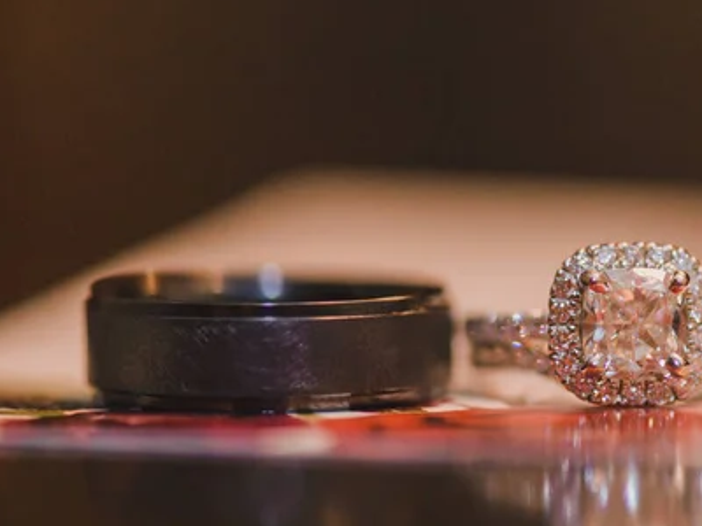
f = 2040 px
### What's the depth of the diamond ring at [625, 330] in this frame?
Approximately 12.4 centimetres.

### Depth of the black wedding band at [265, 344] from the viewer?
Approximately 12.1 centimetres.

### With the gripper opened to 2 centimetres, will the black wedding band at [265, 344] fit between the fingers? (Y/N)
Y.

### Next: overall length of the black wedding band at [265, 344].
Approximately 2.2 centimetres.

